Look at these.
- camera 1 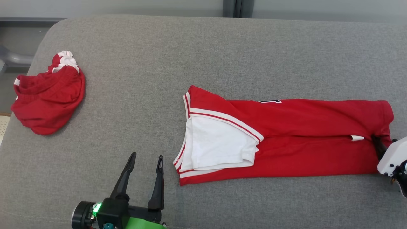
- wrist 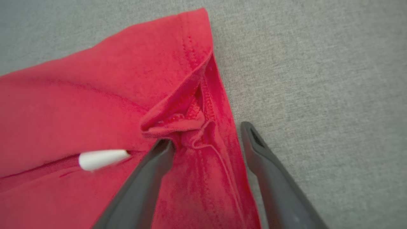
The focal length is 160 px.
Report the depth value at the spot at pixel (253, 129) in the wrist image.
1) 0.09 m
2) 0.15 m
1
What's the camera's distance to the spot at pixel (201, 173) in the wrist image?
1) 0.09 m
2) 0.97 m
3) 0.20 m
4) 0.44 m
1
